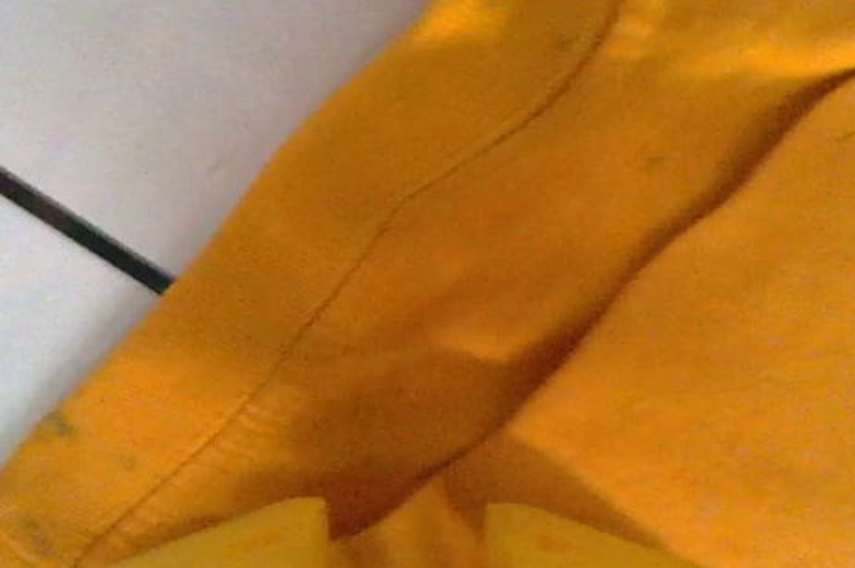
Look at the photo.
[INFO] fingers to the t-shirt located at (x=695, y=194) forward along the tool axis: 3 cm.
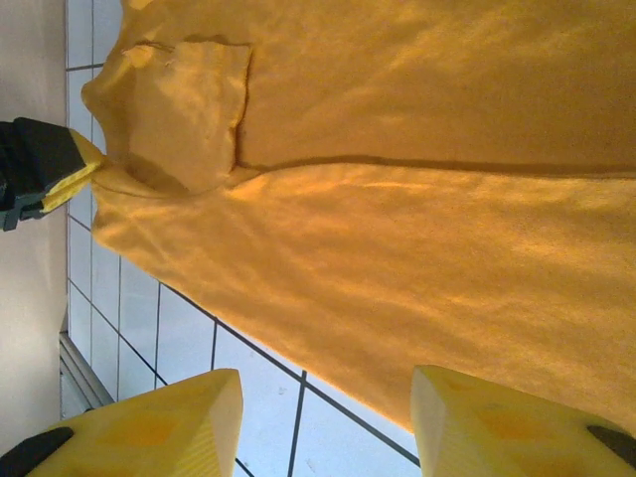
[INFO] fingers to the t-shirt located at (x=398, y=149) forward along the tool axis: 11 cm.
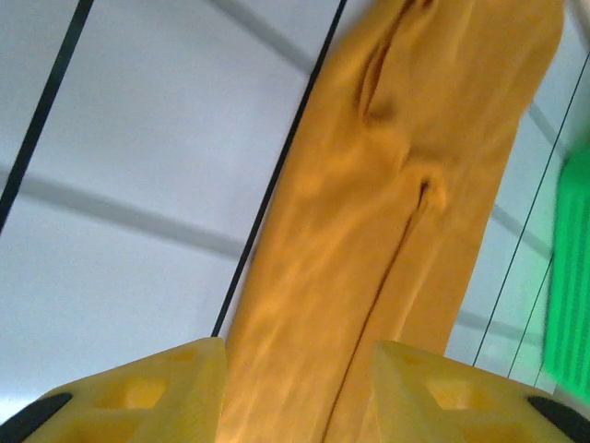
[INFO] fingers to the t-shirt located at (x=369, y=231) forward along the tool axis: 14 cm.
